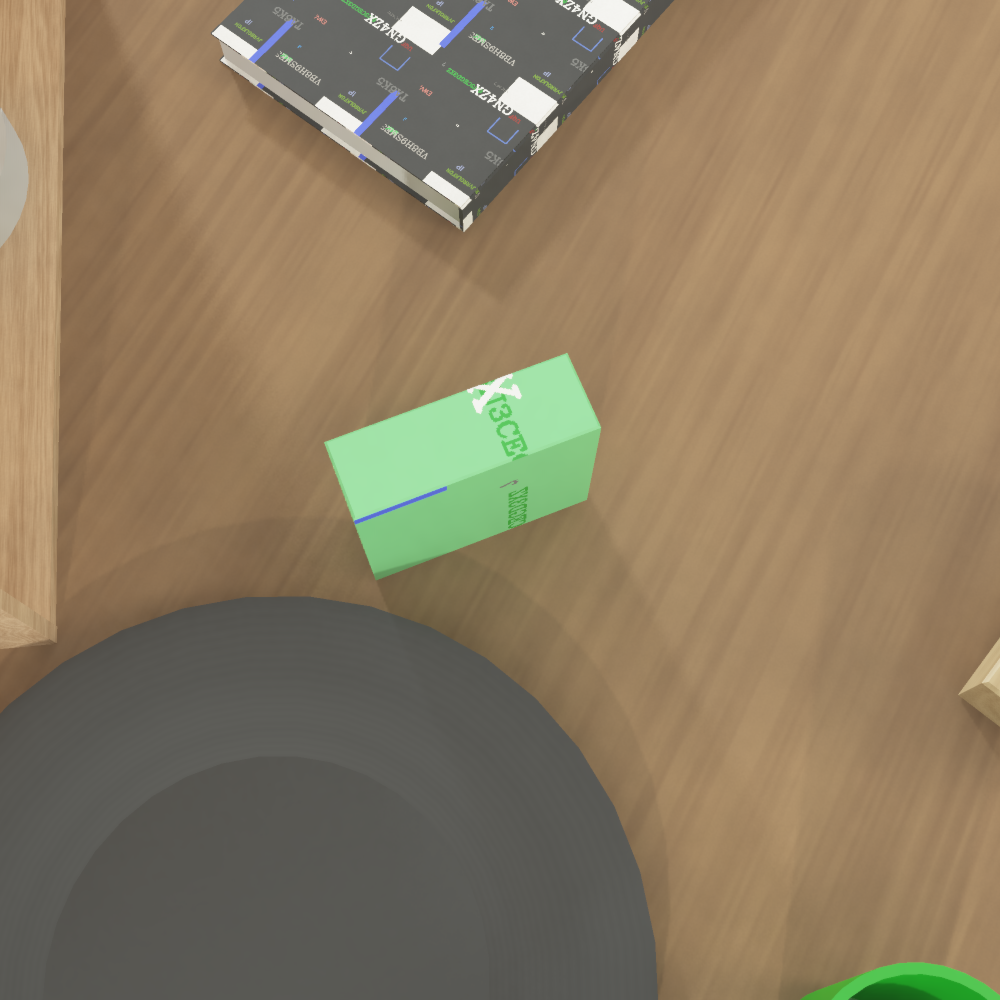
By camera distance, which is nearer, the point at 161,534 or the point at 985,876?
the point at 985,876

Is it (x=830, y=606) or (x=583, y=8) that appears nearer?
(x=830, y=606)

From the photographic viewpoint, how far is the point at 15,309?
493 mm

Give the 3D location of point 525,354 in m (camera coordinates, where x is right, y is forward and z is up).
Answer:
(0.010, 0.494, 0.057)

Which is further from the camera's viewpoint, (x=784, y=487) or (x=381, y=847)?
(x=784, y=487)

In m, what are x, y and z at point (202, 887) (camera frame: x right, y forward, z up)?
(-0.100, 0.427, -0.131)

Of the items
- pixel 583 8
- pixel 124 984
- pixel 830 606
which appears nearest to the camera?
pixel 124 984

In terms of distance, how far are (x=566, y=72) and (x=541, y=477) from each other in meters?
0.187

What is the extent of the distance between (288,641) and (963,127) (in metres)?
0.346

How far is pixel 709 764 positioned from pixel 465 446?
145 mm

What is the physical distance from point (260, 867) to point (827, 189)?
1.124 ft

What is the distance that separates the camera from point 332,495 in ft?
1.561

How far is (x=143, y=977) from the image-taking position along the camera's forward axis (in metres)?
0.418

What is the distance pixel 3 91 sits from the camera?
20.68 inches

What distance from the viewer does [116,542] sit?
470mm

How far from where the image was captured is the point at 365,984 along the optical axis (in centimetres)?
41.7

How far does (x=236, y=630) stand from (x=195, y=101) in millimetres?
233

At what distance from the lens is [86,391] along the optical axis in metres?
0.489

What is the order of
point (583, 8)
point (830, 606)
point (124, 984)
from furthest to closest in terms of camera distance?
point (583, 8) → point (830, 606) → point (124, 984)

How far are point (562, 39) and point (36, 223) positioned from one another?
0.739 ft

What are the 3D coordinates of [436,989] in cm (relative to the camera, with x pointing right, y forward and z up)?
(-2.1, 41.7, -16.1)

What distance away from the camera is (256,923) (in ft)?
1.390

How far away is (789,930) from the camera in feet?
1.399
